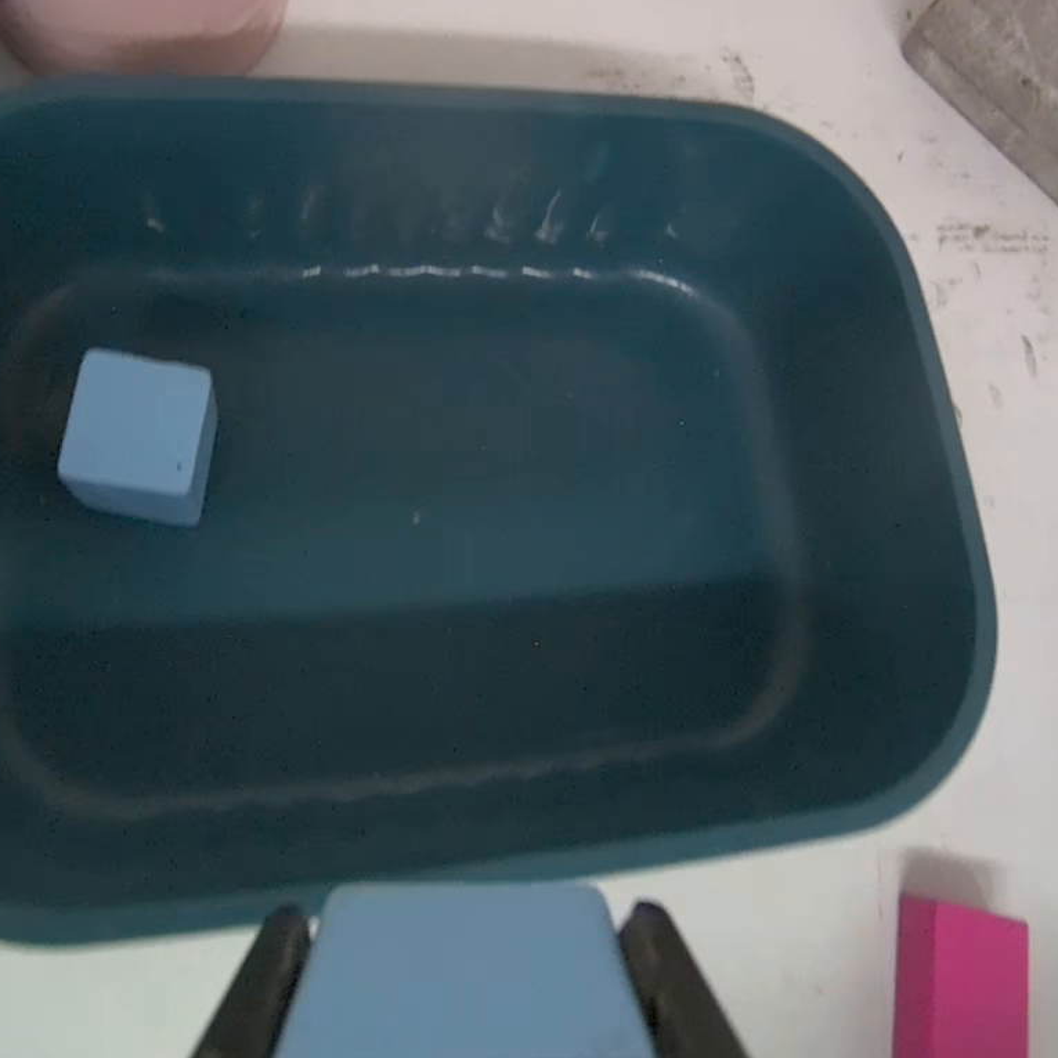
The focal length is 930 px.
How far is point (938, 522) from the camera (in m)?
0.226
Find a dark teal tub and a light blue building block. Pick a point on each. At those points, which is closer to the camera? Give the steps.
Dark teal tub: pixel (564, 603), depth ≈ 25.6 cm
Light blue building block: pixel (132, 465), depth ≈ 21.5 cm
Depths: 21.5 < 25.6
Closer: light blue building block
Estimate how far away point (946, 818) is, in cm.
26.4
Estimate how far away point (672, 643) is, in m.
0.259
